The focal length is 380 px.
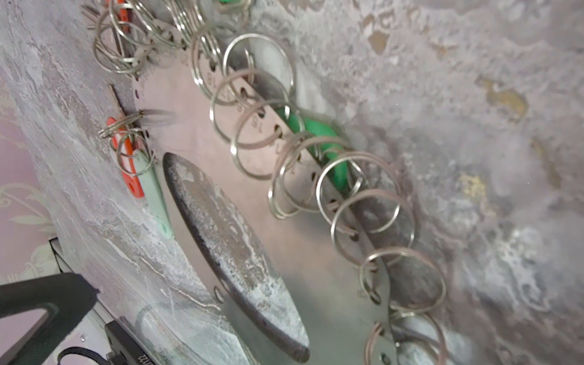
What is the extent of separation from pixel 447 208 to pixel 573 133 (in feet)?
0.106

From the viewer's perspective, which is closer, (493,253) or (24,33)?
(493,253)

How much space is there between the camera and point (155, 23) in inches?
6.64

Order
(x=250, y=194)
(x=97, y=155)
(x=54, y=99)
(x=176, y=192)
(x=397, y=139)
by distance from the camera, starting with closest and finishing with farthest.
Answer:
(x=397, y=139) → (x=250, y=194) → (x=176, y=192) → (x=97, y=155) → (x=54, y=99)

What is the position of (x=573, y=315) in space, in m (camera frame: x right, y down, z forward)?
(0.060, 0.027, 0.071)

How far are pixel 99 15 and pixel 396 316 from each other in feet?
0.660

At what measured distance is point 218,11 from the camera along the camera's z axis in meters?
0.137

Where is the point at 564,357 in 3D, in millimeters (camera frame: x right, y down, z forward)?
(61, 37, 74)

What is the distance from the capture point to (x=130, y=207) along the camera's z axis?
0.897 feet

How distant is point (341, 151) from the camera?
103mm

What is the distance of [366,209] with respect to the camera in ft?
0.352

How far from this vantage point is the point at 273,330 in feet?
0.569

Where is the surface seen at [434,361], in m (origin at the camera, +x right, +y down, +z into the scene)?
(0.042, 0.049, 0.103)

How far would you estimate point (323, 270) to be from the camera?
0.403 ft

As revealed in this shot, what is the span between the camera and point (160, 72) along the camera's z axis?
176 mm

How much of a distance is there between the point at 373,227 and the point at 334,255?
1.6 cm

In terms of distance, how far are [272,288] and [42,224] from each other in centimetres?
52.2

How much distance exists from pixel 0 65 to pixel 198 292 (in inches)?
14.54

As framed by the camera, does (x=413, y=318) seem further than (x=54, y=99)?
No

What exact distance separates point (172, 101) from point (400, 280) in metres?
0.123

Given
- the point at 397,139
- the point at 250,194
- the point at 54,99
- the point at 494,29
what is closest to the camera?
the point at 494,29

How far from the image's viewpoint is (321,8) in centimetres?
10.1

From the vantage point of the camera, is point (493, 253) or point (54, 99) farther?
point (54, 99)
